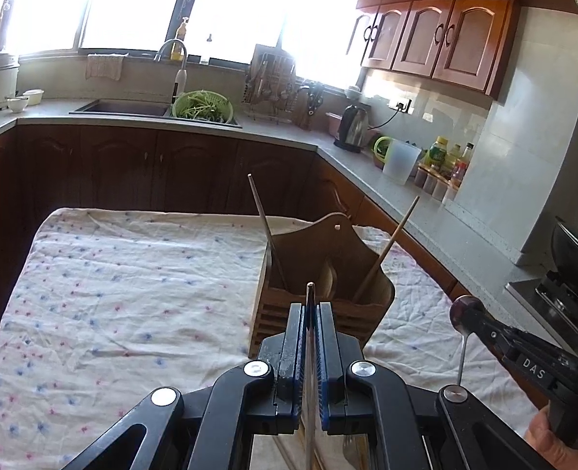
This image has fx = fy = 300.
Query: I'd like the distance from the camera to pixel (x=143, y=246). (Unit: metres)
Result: Measured from the camera, pixel (x=143, y=246) is 0.475 m away.
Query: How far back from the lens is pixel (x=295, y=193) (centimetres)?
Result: Pixel (x=295, y=193) has a depth from the camera of 142.9 cm.
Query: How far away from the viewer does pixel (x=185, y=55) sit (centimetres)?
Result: Along the camera's viewing axis, pixel (x=185, y=55) is 131.1 cm out.
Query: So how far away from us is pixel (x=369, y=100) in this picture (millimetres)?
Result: From the lens, pixel (x=369, y=100) is about 1872 mm away.
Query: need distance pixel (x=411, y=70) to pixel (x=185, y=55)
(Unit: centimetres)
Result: Pixel (x=411, y=70) and pixel (x=185, y=55) sit about 113.4 cm from each other.
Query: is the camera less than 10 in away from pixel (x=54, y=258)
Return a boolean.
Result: false
